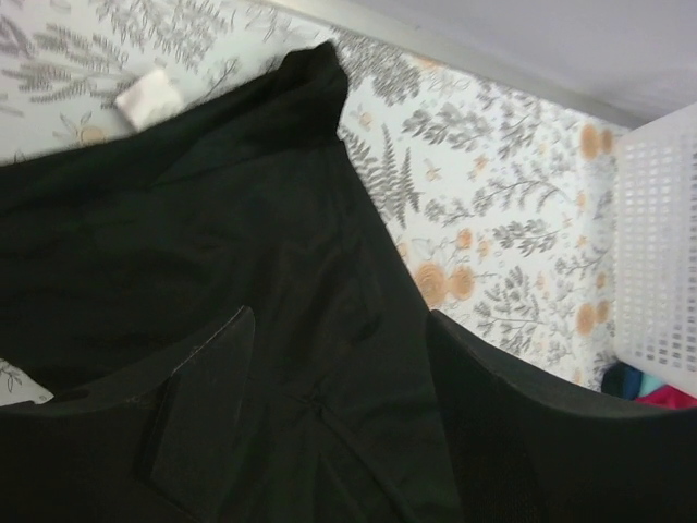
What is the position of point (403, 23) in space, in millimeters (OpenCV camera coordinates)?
(48, -182, 318)

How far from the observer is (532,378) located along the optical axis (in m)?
0.09

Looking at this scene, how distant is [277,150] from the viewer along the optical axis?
0.874 ft

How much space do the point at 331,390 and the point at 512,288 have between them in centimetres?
21.7

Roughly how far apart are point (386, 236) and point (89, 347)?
0.20 metres

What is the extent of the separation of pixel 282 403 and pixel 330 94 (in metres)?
0.20

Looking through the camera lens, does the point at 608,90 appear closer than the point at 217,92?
No

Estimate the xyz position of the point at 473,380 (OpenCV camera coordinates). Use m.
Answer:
(0.030, 0.026, 0.095)

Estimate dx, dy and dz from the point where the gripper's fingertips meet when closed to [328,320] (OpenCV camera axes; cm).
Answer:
(-0.6, 1.9, 14.0)

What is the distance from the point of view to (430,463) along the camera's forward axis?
0.34 m

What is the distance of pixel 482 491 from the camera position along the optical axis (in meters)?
0.09

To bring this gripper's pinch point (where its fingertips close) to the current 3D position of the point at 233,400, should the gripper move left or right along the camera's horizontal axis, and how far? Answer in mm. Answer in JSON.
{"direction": "left", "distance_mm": 30}

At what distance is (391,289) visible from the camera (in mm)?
319

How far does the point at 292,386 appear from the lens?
0.916 ft

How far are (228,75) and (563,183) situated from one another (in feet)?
1.20

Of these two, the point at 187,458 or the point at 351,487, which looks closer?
the point at 187,458

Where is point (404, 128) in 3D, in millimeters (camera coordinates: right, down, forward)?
(49, -104, 324)

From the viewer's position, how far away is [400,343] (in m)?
0.32

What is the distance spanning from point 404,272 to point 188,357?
0.25 m

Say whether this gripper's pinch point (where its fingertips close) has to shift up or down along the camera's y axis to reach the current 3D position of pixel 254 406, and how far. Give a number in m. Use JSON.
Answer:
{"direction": "down", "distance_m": 0.070}

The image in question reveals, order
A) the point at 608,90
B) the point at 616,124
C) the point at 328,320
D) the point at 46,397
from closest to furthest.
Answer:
the point at 46,397, the point at 328,320, the point at 608,90, the point at 616,124

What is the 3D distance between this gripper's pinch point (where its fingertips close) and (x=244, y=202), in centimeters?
13.0

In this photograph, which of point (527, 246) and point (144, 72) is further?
point (527, 246)

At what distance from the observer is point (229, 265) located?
251mm

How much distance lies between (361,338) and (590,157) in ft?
1.20

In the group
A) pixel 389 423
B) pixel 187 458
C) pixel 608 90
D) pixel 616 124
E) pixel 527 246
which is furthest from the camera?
pixel 616 124

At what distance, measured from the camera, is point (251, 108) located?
0.821ft
